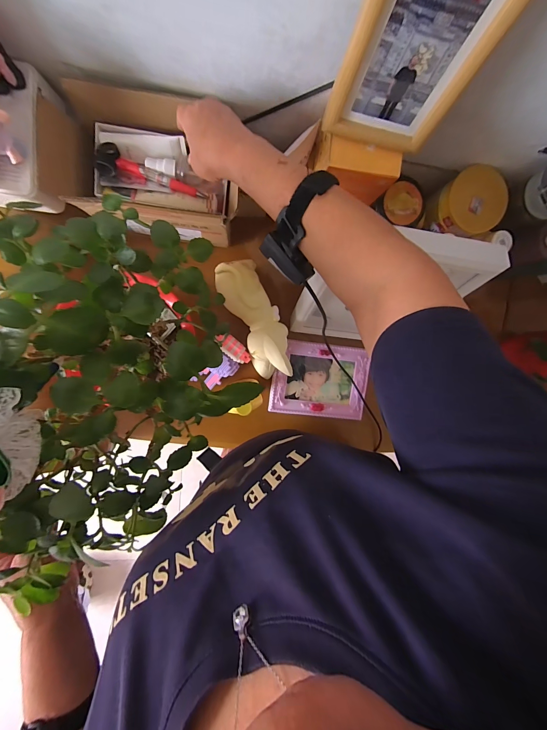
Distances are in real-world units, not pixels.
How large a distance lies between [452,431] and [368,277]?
0.142 m

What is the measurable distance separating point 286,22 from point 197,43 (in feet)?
0.331

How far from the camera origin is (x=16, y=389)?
209mm

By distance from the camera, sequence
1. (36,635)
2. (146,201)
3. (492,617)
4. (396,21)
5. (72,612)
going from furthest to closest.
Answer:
(146,201) → (72,612) → (36,635) → (396,21) → (492,617)

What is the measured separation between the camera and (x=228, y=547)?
0.724 ft

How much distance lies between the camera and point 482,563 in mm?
132

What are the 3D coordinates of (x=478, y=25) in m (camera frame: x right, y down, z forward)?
(0.171, -0.283, 0.244)

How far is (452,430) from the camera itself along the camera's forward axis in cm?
17.0

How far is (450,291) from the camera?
22.8 cm

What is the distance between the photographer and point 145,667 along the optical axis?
0.188 m

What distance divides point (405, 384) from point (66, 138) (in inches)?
20.68

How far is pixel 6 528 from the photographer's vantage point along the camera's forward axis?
219mm

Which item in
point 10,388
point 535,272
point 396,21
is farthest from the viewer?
point 535,272

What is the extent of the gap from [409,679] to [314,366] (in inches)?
20.51

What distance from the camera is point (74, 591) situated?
1.135 feet

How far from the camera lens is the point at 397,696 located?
0.403ft

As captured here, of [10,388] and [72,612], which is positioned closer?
[10,388]

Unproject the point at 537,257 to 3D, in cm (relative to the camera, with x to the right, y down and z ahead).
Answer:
(44.3, -18.1, 49.2)

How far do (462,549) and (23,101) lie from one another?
607mm

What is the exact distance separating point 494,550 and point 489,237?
53.9 cm

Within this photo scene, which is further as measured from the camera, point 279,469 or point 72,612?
point 72,612

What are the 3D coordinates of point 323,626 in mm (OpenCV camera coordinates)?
(26, 133, 149)

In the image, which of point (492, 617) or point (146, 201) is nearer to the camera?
point (492, 617)
